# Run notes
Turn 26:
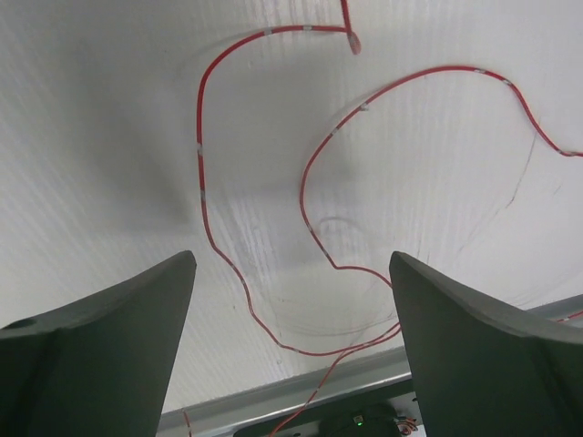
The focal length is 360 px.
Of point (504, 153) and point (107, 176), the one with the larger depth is point (504, 153).
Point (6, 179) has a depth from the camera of 13.0 centimeters.
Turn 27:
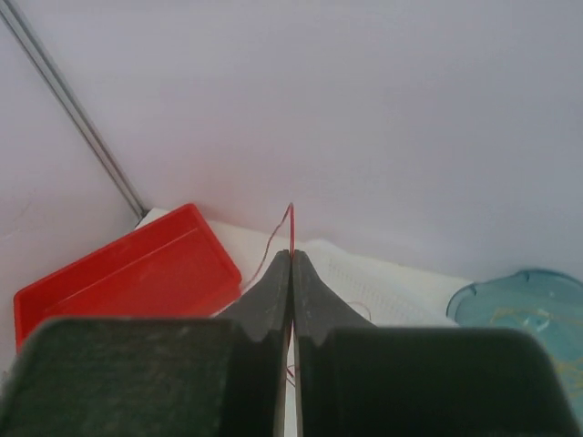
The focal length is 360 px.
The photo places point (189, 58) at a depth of 59.0 centimeters.
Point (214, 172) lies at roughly 79.3 centimeters from the camera.
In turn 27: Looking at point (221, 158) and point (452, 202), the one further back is point (221, 158).
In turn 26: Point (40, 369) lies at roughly 6.2 centimeters from the camera.
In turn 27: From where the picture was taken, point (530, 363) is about 3.2 centimeters away.
